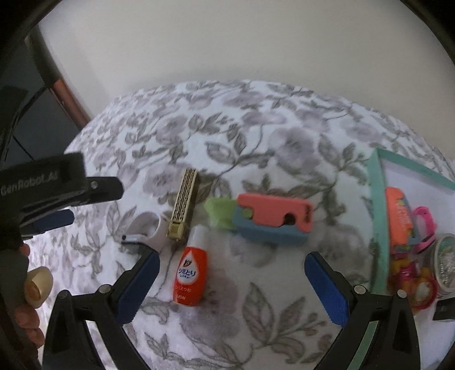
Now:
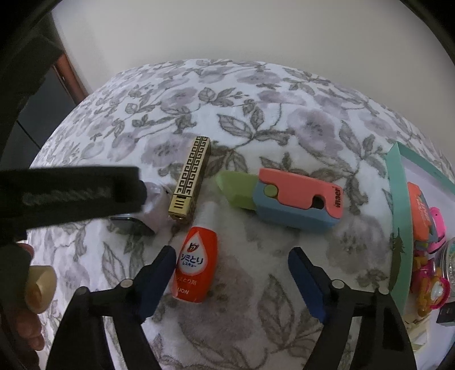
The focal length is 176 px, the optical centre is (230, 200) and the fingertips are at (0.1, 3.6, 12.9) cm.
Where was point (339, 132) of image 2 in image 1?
[318, 146]
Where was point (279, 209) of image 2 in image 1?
[254, 228]
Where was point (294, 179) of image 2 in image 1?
[267, 201]
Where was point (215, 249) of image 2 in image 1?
[205, 263]
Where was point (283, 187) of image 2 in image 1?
[258, 209]
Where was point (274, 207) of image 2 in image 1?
[250, 227]
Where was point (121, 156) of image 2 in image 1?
[125, 186]
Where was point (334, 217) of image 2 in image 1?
[305, 231]
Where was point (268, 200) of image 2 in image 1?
[245, 222]
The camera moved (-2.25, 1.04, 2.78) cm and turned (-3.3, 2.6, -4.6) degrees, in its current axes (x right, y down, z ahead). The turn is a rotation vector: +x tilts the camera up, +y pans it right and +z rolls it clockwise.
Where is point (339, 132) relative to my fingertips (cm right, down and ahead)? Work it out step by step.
Same point in image 1: (318, 146)
Lens distortion: too large to triangulate
Depth ≈ 17.1 cm
Right of the camera ≈ 13.2 cm
Down from the camera ≈ -8.2 cm
Offset = (right, down, depth) − fingertips = (13.2, -8.2, 17.1) − (0.1, 3.6, 12.9) = (13.1, -11.8, 4.2) cm
Is that point where the fingertips would close? no
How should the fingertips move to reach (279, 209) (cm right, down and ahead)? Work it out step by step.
Same point in image 1: (254, 228)
Lens distortion: small
With the camera's turn undone = (254, 228) rotated by (3.3, -2.6, 4.6) degrees = (244, 219)
Shift in x = 244 − 279 = -35 px
Pixels from centre = 244 − 230 = 14 px
Depth = (focal length × move right − pixels from centre × move ahead) / shift = (176 × (-2.25) − 14 × 2.78) / (-35) = (-396 − 38.92) / (-35) = -434.92 / (-35) = 12.4 cm
Right of the camera = (x − centre x) × depth / focal length = (279 − 230) × 12.4 / 176 = 3.5 cm
Down from the camera = (y − centre y) × depth / focal length = (209 − 200) × 12.4 / 176 = 0.6 cm
Offset = (right, down, depth) − fingertips = (3.5, 0.6, 12.4) − (0.1, 3.6, 12.9) = (3.4, -3.0, -0.5) cm
Is that point where the fingertips would close? no
